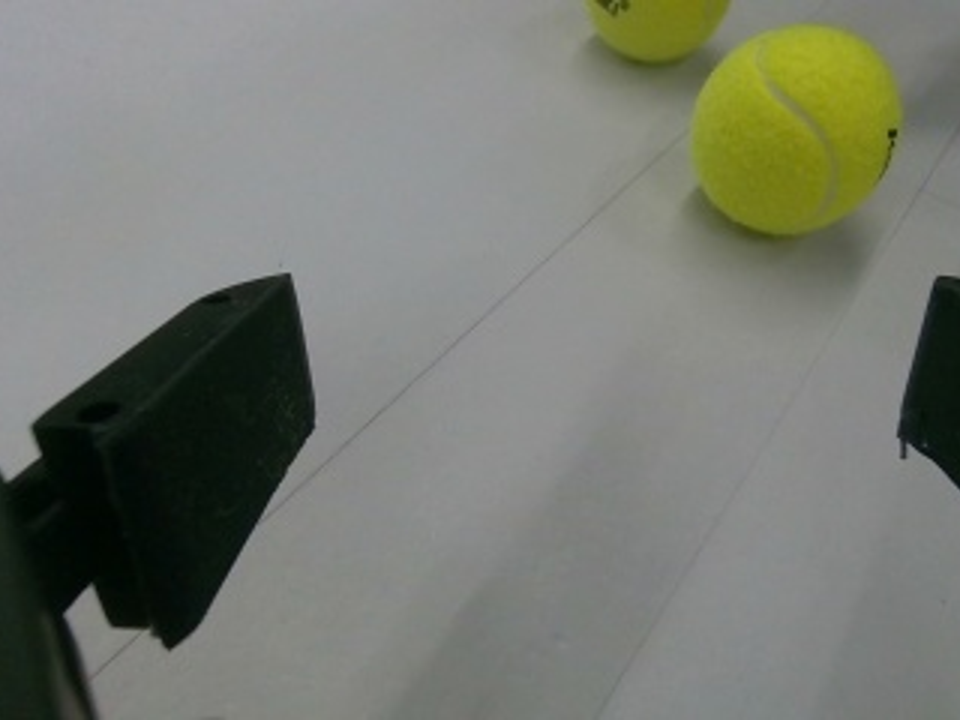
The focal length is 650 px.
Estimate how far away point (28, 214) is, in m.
0.218
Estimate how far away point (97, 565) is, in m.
0.061
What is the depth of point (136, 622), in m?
0.064
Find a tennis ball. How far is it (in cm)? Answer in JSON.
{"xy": [799, 106], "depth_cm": 19.1}
